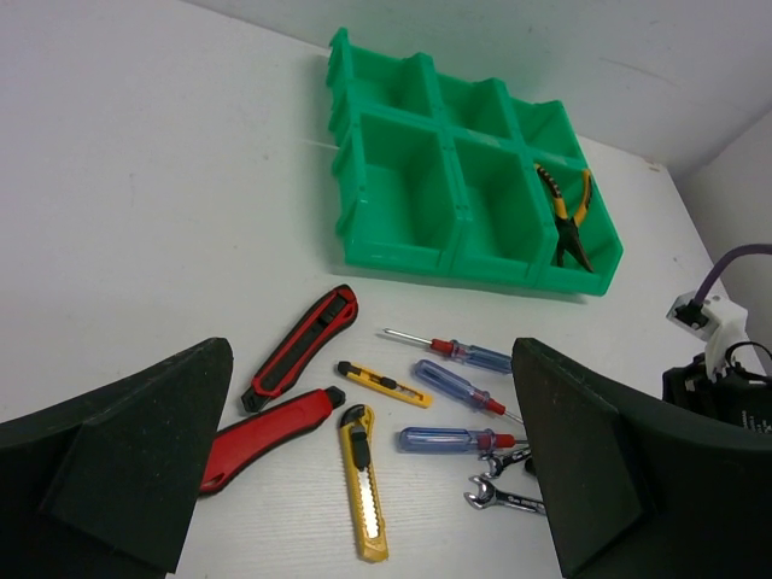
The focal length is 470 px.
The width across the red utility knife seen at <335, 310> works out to 1.2 inches.
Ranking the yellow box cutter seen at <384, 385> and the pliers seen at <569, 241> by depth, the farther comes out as the pliers.
